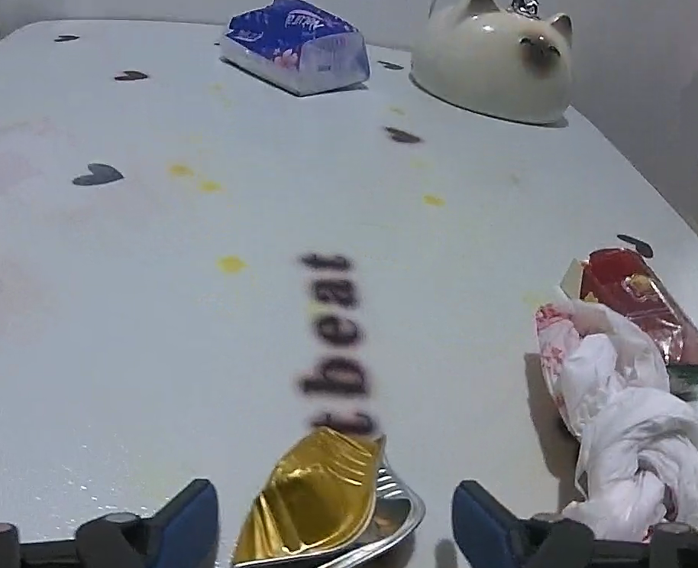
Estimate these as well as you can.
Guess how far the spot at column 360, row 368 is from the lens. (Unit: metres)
0.225 metres

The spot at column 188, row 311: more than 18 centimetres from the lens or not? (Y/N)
Y

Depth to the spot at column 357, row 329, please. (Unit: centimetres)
24.4 centimetres

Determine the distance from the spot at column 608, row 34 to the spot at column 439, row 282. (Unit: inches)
24.5 inches

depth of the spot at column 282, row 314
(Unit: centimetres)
24.2 centimetres

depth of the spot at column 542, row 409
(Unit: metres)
0.228 metres

